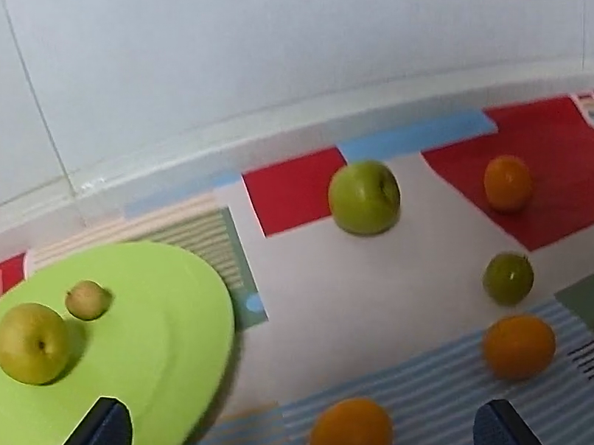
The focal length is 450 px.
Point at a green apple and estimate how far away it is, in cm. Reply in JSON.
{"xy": [362, 191], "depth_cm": 28.6}
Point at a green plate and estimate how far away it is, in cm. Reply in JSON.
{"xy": [158, 351], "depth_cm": 24.8}
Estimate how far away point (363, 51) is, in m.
0.373
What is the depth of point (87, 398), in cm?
23.0
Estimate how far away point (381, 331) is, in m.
0.240
